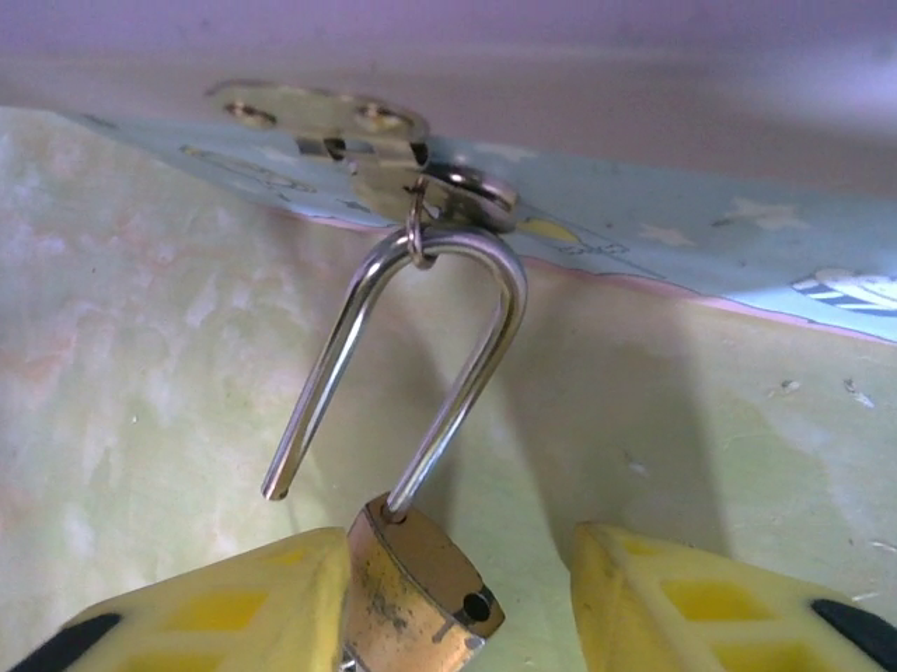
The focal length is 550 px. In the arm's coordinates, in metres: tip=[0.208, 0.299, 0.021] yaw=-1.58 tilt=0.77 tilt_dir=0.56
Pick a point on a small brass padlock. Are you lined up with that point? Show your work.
Small brass padlock: at (409, 588)
Where the gripper would land if lowered vertically: (469, 547)
Error right in the image ≈ -0.006 m
Error up in the image ≈ -0.005 m
Image right, in the arm's axes = (cos(yaw), sin(yaw)) = (cos(-1.58), sin(-1.58)) = (-0.009, -1.000)
Image up, in the arm's axes = (-sin(yaw), cos(yaw)) = (1.000, -0.009)
Move = error right × image right + error up × image up = -0.006 × (-0.009, -1.000) + (-0.005) × (1.000, -0.009) = (-0.005, 0.006) m
New position = tip + move = (0.208, 0.299) + (-0.005, 0.006) = (0.203, 0.305) m
Distance to move = √((-0.005)² + 0.006²) = 0.008 m
Lined up (within 0.02 m)? 0.008 < 0.02, so yes
